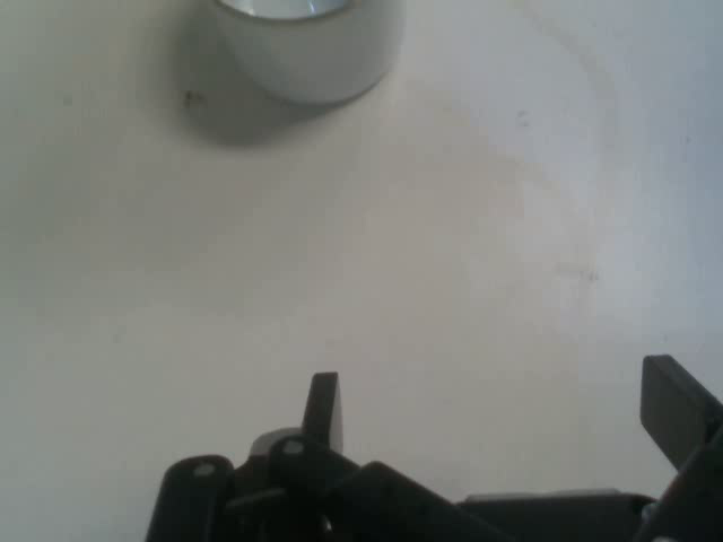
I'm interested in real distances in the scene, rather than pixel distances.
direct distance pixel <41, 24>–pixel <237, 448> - 27.1 cm
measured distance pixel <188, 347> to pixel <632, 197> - 24.8 cm
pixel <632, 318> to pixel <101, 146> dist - 30.2 cm
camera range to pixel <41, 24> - 40.2 cm
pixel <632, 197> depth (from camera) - 36.6 cm
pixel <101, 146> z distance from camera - 38.6 cm
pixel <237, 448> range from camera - 35.1 cm
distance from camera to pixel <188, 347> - 36.2 cm
